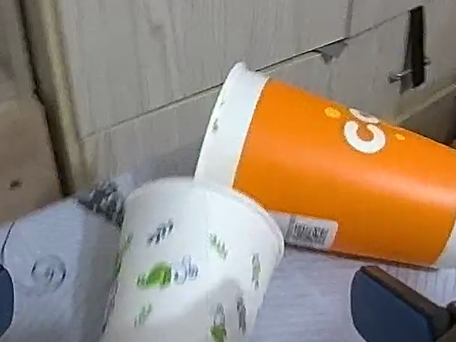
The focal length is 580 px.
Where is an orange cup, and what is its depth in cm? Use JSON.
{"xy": [355, 185], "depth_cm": 24.9}
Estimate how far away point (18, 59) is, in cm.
58.1
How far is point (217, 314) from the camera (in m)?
0.204
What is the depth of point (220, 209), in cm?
23.0
